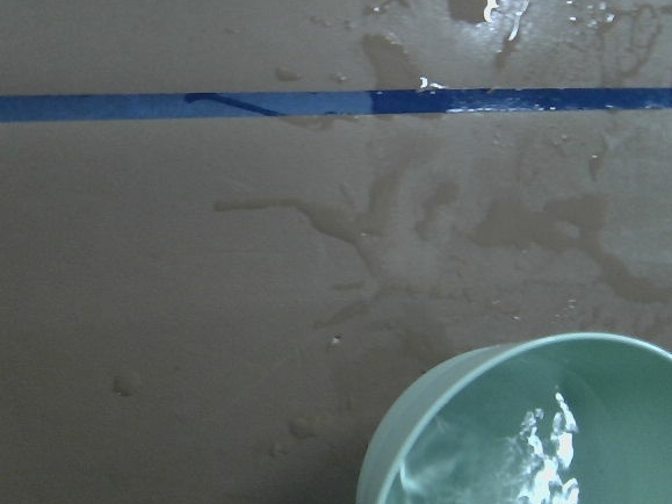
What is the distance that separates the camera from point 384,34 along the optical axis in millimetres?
227

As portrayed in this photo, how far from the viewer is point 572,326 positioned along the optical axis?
9.54 inches

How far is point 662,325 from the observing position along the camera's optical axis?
25.3cm

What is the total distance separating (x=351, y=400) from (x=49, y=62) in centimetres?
17.3

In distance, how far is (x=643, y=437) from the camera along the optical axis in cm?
19.4

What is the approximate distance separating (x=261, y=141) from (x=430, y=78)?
0.254ft

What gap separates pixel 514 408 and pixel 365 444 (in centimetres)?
6.0

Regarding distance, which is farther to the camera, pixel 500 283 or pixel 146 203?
pixel 500 283

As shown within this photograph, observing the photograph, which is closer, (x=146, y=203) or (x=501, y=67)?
(x=146, y=203)

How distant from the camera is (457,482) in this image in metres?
0.200

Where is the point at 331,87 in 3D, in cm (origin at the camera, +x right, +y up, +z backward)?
(-0.2, 6.7, -22.1)

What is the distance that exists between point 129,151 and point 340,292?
0.322ft

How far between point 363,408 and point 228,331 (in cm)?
6.3

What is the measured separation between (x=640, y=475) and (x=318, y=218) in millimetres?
152

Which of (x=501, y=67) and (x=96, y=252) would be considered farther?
(x=501, y=67)

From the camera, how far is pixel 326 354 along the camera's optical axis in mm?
217

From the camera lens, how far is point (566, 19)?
9.69 inches

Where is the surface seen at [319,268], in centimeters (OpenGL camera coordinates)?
(-0.7, -0.7, -21.8)

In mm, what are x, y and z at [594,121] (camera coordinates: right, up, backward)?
(118, 59, -248)

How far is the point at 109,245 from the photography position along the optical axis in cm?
20.0

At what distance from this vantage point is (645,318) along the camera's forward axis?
0.251 m
